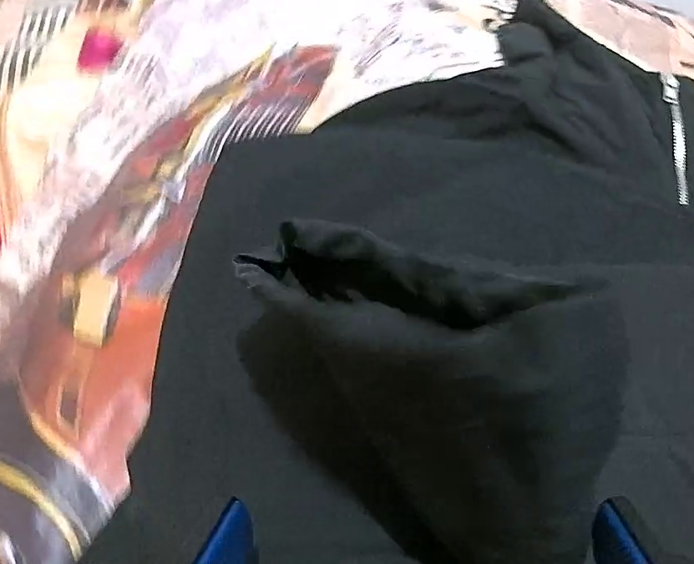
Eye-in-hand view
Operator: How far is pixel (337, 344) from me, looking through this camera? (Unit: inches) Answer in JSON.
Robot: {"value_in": 5.5}
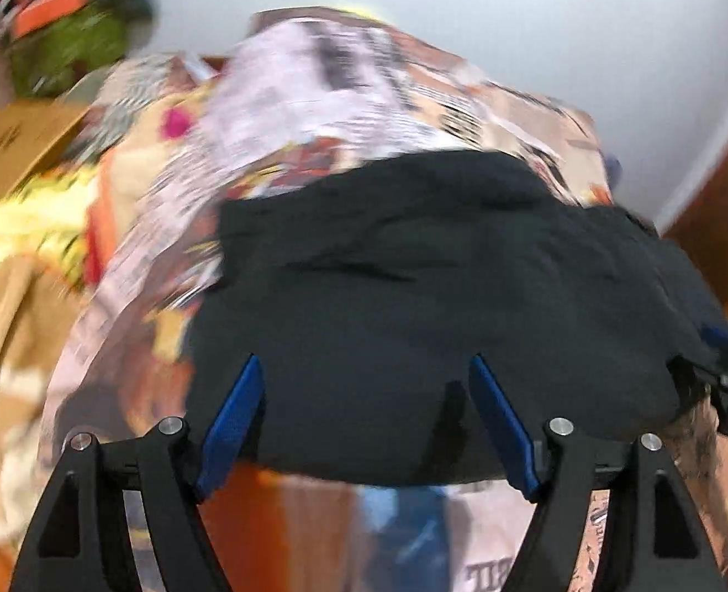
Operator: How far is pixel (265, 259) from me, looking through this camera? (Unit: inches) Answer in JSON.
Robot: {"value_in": 7.6}
